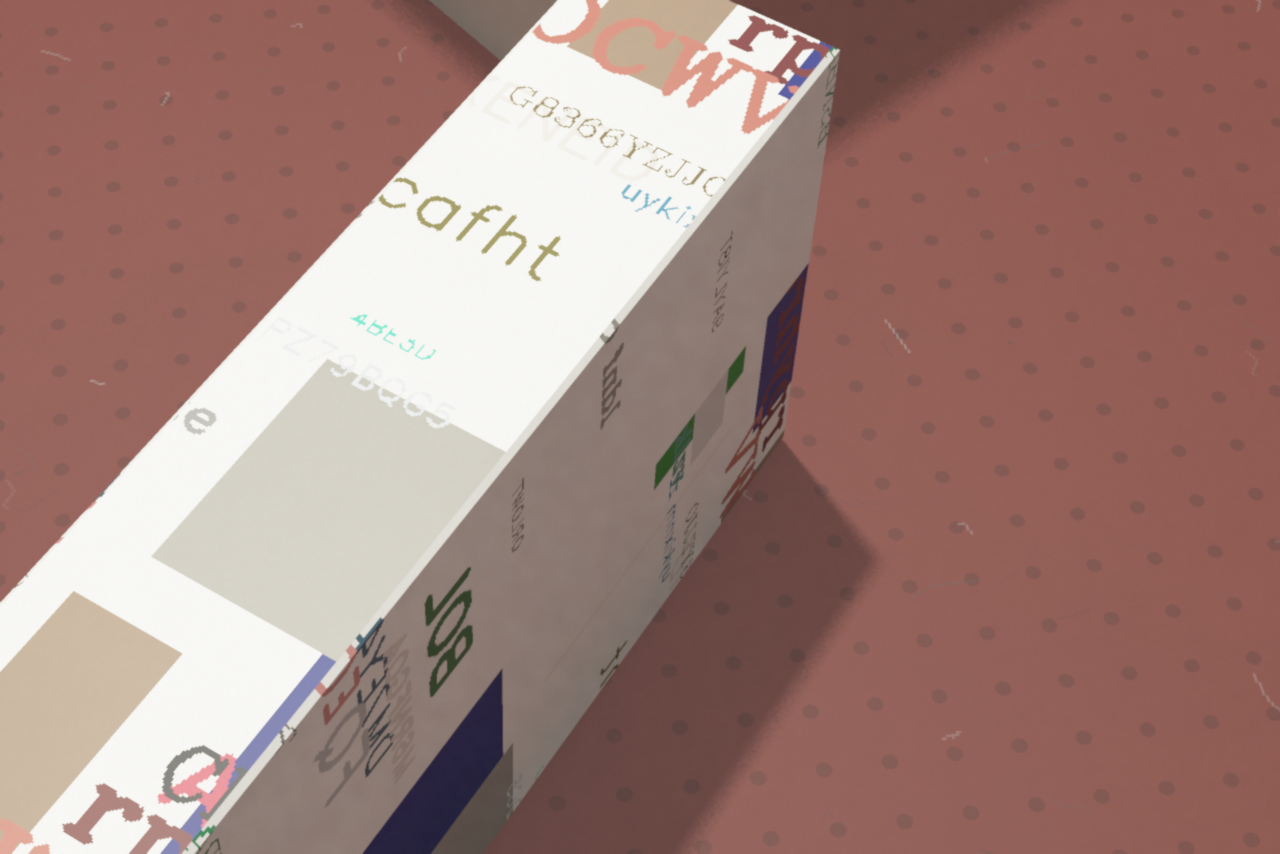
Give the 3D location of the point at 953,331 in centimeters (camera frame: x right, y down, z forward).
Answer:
(5.5, -1.7, 42.3)

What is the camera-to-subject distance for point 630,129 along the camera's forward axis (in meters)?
0.324

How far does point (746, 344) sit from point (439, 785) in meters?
0.082

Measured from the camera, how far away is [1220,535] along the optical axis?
0.399m

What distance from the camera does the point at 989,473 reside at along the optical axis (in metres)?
0.405

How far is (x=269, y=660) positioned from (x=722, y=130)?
0.099m

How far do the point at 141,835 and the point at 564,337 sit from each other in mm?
82

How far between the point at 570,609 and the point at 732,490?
0.059m

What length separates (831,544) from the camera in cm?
39.5

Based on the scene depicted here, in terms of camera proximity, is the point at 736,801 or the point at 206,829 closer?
the point at 206,829

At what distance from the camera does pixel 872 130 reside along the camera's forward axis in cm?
45.2

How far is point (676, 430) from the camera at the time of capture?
0.348m

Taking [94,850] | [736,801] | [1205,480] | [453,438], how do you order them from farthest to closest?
[1205,480]
[736,801]
[453,438]
[94,850]

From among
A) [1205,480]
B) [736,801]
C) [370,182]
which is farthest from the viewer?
[370,182]

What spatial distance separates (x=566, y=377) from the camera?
0.978 feet

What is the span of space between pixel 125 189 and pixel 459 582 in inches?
6.65

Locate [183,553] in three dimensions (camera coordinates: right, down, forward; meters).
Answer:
(-0.053, 0.015, 0.280)

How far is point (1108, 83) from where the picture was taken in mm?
461

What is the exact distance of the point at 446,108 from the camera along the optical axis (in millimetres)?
451

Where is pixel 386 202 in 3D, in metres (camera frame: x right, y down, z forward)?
(-0.033, -0.029, 0.314)

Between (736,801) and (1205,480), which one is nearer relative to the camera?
(736,801)

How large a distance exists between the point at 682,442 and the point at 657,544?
21 millimetres
